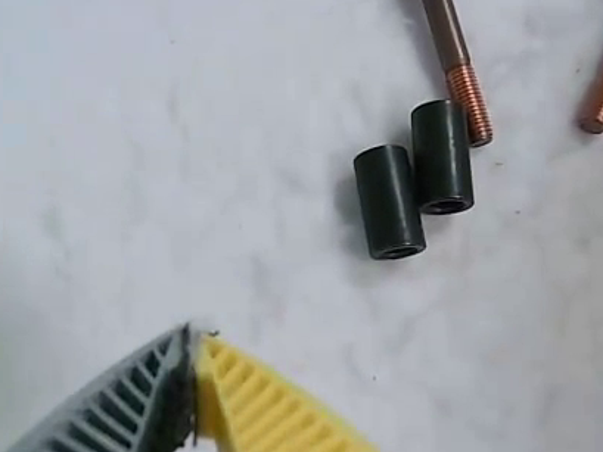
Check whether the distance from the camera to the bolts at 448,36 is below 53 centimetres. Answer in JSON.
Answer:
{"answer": true}
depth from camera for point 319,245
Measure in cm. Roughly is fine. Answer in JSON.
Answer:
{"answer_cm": 22}
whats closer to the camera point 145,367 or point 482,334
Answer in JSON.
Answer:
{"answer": "point 145,367"}
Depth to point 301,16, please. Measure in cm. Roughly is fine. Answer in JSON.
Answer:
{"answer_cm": 24}
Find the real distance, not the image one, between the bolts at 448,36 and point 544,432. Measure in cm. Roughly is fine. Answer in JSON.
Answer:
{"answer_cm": 13}
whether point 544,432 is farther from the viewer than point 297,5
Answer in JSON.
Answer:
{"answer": false}
